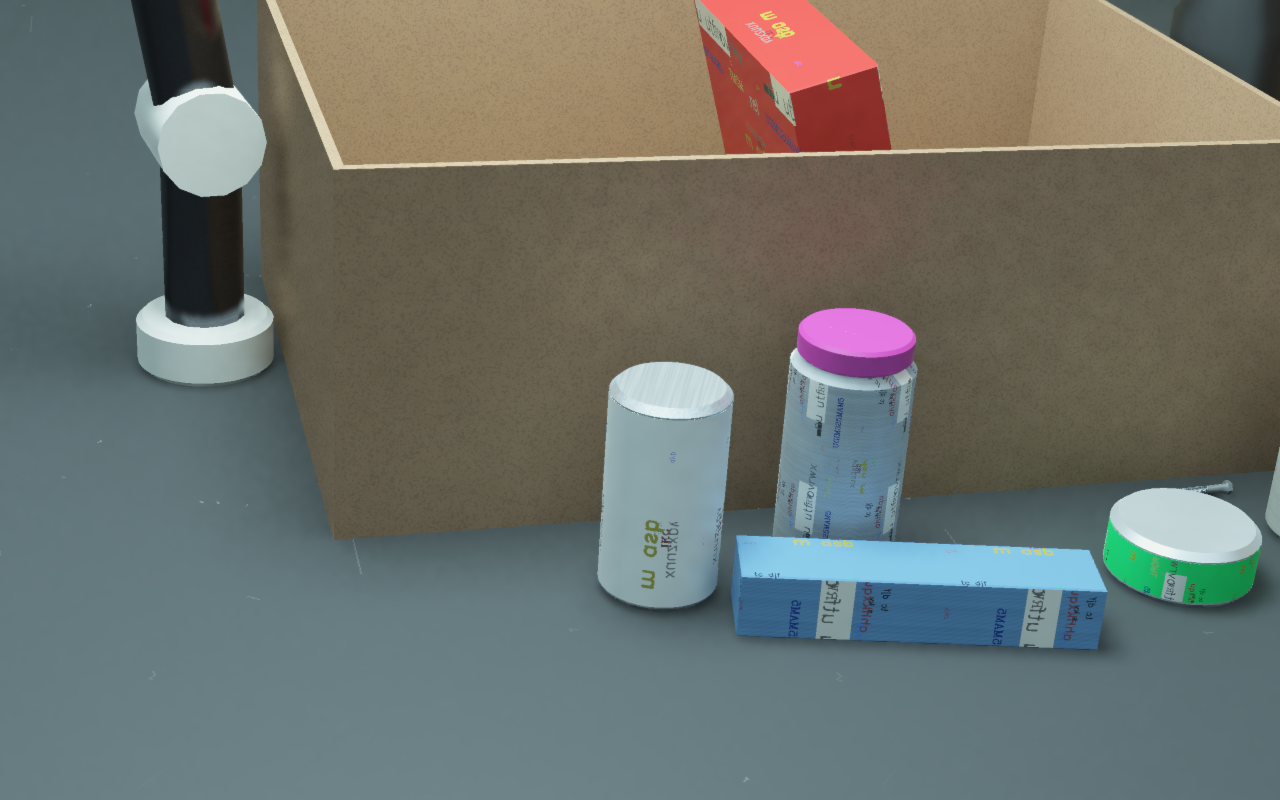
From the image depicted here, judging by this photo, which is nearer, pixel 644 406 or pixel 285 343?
pixel 644 406

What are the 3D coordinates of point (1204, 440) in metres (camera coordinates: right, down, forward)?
(0.353, 0.025, 1.315)

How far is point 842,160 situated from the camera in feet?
3.823

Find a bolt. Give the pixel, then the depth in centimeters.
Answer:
(1222, 487), 130.2 centimeters

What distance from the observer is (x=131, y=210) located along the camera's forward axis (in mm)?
1632

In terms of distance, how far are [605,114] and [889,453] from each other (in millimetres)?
493

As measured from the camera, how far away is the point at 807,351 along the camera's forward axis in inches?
44.41

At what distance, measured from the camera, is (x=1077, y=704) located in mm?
1078

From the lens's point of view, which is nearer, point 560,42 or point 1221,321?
point 1221,321

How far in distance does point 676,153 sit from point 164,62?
432 millimetres

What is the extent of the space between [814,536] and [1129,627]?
0.179 metres

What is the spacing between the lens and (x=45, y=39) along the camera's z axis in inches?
80.07

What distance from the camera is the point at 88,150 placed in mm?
1752

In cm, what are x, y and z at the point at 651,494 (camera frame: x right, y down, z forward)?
(0.6, 5.0, 110.2)

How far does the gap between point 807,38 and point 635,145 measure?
263mm

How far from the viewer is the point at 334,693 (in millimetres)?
1045

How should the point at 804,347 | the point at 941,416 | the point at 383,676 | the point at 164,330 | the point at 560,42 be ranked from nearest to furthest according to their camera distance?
the point at 383,676, the point at 804,347, the point at 941,416, the point at 164,330, the point at 560,42

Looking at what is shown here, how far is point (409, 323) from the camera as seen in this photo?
1140mm

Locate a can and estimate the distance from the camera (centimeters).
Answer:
(664, 485), 109.8 centimeters
